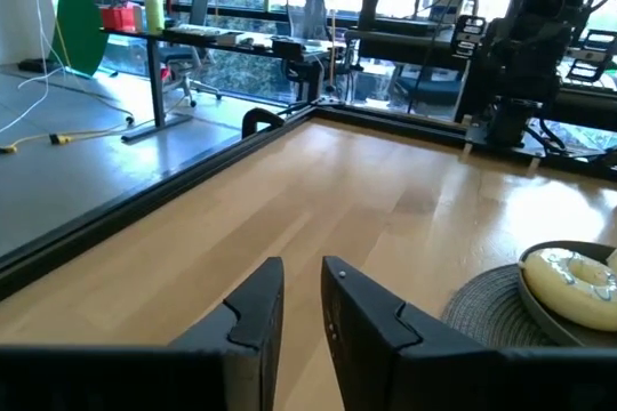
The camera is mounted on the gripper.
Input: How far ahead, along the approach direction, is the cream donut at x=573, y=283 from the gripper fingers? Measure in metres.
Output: roughly 0.165 metres
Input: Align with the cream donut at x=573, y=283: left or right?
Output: right
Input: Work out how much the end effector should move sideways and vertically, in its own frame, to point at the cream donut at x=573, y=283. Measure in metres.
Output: 0.237 metres right and 0.104 metres down
